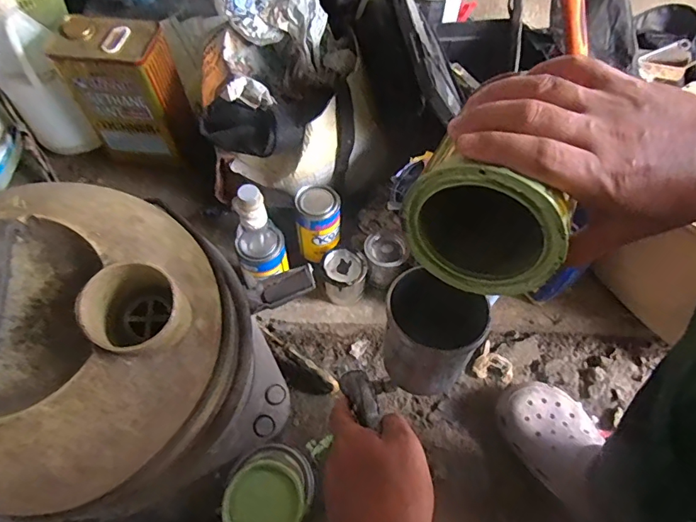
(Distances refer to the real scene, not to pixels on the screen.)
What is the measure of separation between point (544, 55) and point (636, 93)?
70.4 cm

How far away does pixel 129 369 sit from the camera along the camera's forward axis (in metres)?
0.316

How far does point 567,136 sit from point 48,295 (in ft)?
1.200

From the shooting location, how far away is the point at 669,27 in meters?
1.019

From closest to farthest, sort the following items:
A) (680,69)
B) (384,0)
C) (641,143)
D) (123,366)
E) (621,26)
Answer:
(641,143) < (123,366) < (384,0) < (621,26) < (680,69)

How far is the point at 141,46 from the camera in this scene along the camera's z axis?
0.724m

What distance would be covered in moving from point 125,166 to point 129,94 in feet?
0.619

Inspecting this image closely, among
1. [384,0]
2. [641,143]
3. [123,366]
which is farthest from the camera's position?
[384,0]

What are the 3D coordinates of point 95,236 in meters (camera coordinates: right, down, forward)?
(-0.184, -0.018, 0.333)

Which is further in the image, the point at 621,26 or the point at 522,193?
the point at 621,26

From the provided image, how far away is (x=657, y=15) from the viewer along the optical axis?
1019 millimetres

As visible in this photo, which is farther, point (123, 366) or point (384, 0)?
point (384, 0)

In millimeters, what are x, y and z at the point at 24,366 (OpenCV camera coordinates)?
(-224, 73, 315)

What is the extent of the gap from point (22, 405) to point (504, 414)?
1.977ft

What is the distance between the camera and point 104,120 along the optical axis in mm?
818

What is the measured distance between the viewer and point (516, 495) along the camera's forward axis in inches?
26.34

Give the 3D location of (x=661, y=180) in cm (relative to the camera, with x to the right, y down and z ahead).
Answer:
(17.5, -4.5, 25.6)

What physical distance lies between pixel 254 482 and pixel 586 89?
53.2 centimetres

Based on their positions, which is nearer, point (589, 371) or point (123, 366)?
point (123, 366)

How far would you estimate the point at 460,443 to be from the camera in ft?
2.300

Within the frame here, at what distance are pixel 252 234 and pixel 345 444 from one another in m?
0.342

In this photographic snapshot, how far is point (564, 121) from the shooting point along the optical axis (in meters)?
0.260

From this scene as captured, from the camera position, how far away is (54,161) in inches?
34.94
